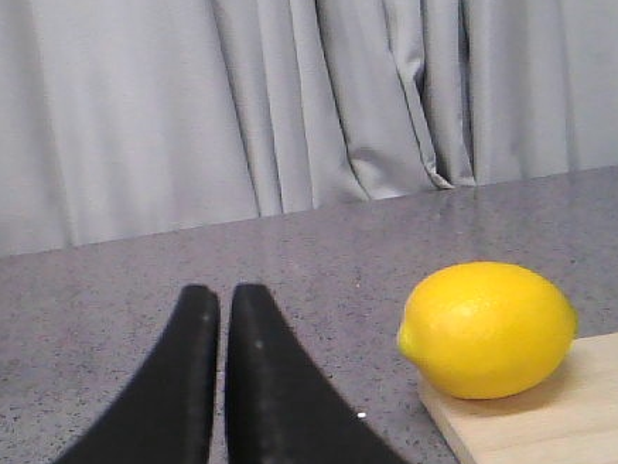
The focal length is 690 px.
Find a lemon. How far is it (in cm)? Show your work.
Position in the image: (487, 328)
Edge pixels: (399, 331), (576, 331)
Span in the image = 576 - 399 = 177 px
Real span ~ 8.6 cm
Distance from the camera = focal length * real span / span in the image = 690 * 8.6 / 177 = 33.5 cm
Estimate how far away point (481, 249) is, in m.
0.581
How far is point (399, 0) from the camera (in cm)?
67.9
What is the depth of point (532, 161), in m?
0.766
